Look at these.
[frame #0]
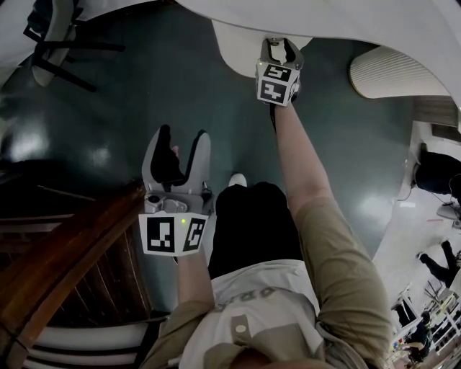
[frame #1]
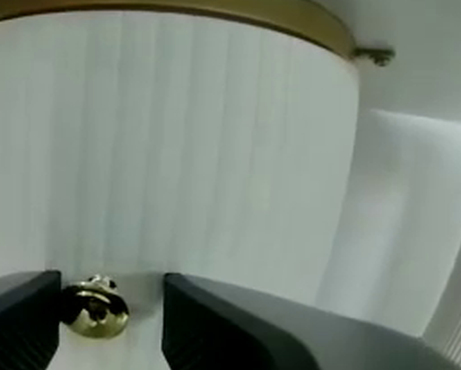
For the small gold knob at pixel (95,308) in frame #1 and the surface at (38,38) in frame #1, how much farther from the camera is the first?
Approximately 2.3 centimetres

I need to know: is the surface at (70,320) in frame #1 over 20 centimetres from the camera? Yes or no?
No

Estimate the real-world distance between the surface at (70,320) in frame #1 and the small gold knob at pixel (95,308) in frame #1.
Approximately 1.3 centimetres

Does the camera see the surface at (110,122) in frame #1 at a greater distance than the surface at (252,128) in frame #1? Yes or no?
No

